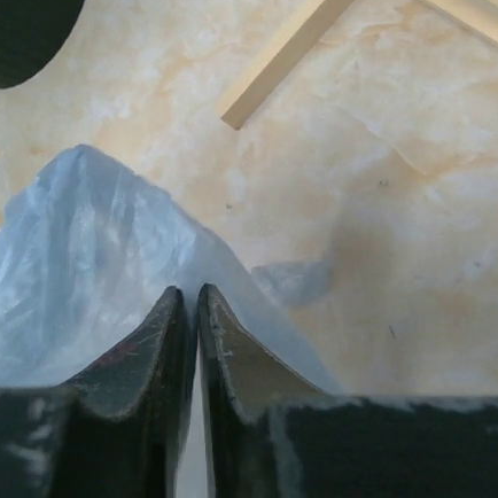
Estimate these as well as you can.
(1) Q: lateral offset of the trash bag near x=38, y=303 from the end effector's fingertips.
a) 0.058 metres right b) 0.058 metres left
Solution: b) 0.058 metres left
